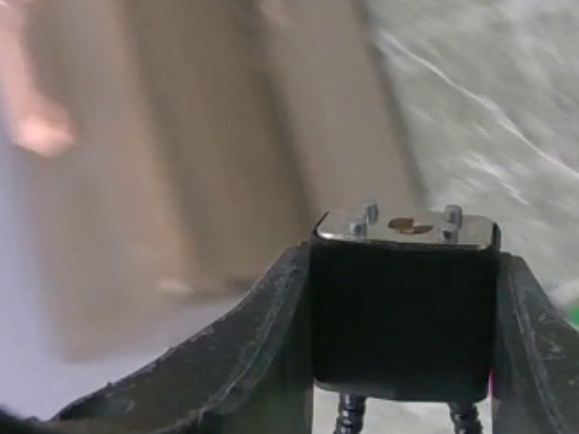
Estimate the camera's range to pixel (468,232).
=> approx. 13.4 centimeters
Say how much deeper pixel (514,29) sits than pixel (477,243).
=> approx. 35.4 centimeters
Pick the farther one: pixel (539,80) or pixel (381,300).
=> pixel (539,80)
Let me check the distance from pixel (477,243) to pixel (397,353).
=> approx. 2.4 centimeters
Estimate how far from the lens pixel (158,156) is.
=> approx. 46.5 centimeters
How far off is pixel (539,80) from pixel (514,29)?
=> approx. 3.9 centimeters
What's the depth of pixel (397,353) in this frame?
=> approx. 13.4 centimeters
